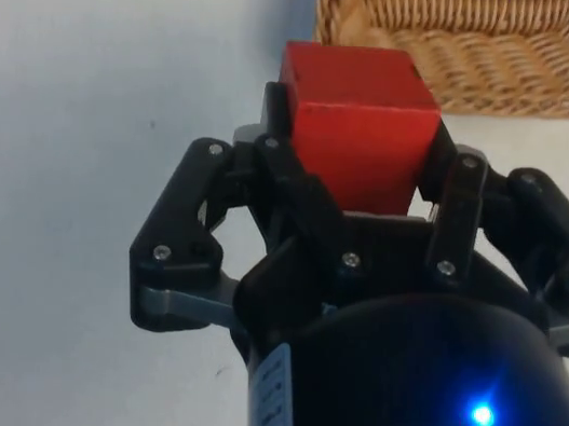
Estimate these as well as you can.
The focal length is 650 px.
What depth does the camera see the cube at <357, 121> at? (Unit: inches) 7.5 inches
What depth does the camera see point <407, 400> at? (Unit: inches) 4.1 inches
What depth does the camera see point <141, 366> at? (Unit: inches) 20.8 inches
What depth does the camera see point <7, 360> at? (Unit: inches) 20.2 inches
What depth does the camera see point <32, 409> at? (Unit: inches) 21.4 inches
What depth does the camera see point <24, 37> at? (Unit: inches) 15.1 inches
